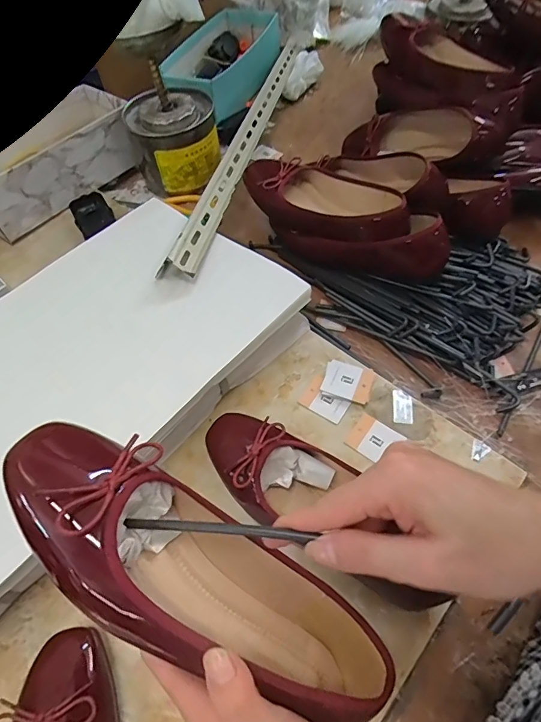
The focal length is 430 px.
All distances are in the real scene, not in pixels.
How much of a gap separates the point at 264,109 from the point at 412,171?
0.289 metres

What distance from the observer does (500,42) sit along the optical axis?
585 millimetres

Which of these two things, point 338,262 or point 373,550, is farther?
point 338,262

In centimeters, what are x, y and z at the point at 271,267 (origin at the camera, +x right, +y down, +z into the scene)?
(0.2, -10.5, 47.9)

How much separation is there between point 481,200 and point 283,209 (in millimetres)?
256

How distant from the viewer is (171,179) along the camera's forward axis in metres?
0.661

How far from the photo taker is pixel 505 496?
0.201 meters

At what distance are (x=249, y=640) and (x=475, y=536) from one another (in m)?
0.155

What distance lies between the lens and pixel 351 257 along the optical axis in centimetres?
55.0

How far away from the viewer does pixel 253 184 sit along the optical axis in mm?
585

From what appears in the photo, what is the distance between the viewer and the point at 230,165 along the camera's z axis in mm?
584

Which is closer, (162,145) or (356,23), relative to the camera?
(162,145)

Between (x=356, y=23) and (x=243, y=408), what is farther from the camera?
(x=356, y=23)

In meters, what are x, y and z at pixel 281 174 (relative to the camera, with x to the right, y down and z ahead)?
(0.015, -0.251, 0.573)

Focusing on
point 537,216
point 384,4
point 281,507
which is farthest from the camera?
point 384,4

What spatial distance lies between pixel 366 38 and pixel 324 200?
0.575m

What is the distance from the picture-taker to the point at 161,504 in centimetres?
26.3

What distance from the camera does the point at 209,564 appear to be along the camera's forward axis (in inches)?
10.81

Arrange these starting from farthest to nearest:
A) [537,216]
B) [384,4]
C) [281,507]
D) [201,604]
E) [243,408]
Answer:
[384,4]
[537,216]
[243,408]
[281,507]
[201,604]

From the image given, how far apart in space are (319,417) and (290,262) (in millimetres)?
247

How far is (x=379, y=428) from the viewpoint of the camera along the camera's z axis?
0.451 m

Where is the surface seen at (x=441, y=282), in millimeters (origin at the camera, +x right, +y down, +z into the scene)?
(210, -97, 522)

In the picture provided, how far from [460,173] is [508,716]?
0.596 m
